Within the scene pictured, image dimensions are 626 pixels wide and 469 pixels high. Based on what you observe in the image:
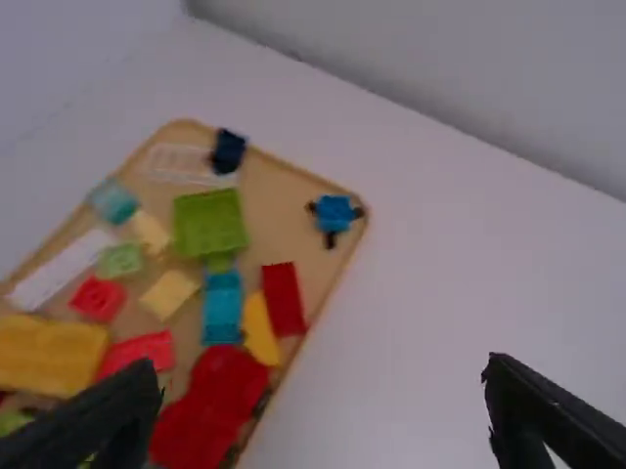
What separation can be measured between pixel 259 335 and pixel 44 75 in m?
0.388

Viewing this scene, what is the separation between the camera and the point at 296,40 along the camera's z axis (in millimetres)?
529

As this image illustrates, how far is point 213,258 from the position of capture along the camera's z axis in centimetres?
35.3

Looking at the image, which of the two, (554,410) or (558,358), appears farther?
(558,358)

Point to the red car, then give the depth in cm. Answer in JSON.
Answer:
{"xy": [211, 406], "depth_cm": 28.7}

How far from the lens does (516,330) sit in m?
0.362

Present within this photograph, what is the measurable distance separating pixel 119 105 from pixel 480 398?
514 mm

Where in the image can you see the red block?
(137, 354)

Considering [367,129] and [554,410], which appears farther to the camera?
[367,129]

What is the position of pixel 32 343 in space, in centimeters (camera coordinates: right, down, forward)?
(-23.5, 8.6, 30.7)

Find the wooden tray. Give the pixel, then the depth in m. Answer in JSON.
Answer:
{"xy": [343, 251], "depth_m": 0.387}

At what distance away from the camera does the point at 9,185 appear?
40.6 cm

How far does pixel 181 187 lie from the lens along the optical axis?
1.354 ft

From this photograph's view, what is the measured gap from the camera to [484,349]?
1.153ft

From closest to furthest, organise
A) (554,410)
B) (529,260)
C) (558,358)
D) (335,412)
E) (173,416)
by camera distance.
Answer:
(554,410) < (173,416) < (335,412) < (558,358) < (529,260)

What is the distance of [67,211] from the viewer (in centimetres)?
39.4

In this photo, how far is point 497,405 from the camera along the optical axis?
0.089 metres

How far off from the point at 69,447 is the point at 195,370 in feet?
0.828

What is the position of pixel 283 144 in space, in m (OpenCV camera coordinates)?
(-0.046, -0.112, 0.455)

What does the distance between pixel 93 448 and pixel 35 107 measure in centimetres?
49.9

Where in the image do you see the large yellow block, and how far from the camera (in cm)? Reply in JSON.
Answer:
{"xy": [49, 352], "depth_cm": 30.5}
